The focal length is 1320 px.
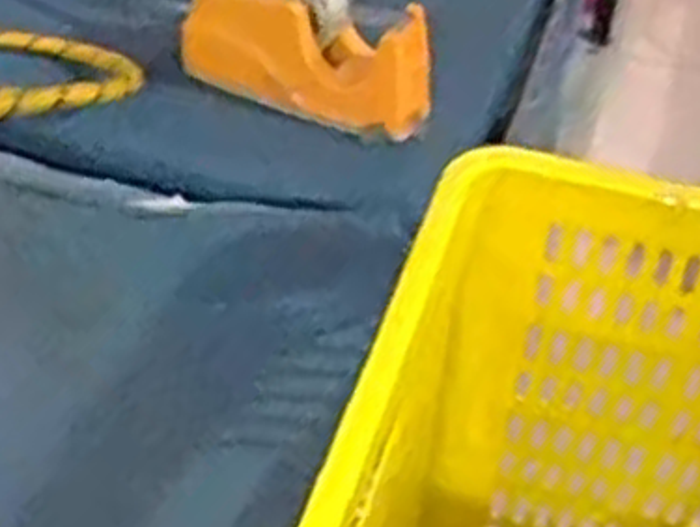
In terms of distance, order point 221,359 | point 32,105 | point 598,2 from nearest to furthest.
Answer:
point 221,359 → point 32,105 → point 598,2

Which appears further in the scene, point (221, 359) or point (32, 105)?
point (32, 105)

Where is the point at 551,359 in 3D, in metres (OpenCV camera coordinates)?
(0.128, 0.061, 0.860)

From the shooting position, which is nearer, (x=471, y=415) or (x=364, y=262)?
(x=364, y=262)

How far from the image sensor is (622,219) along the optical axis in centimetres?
76.3

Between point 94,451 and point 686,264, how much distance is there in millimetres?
351

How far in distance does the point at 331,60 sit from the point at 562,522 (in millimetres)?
378

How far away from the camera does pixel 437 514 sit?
1008 mm

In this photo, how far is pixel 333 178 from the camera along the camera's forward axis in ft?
3.111

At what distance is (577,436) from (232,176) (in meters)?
0.300

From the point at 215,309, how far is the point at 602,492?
0.304 m

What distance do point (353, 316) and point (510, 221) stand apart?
10.8 cm

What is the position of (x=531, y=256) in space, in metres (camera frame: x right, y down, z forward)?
(0.109, -0.004, 0.810)

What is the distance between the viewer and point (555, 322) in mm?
839

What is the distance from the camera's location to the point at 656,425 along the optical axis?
0.858 metres

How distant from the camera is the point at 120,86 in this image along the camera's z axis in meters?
0.940

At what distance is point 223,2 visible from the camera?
99.5 centimetres

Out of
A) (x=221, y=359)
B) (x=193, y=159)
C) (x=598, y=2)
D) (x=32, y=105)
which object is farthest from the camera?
(x=598, y=2)

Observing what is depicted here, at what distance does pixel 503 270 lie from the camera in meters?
0.823

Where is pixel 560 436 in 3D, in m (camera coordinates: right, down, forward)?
(0.140, 0.115, 0.899)

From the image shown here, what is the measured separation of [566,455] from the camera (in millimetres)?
903

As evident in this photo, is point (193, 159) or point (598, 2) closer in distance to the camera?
point (193, 159)

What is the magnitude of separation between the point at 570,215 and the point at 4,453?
34.8 centimetres
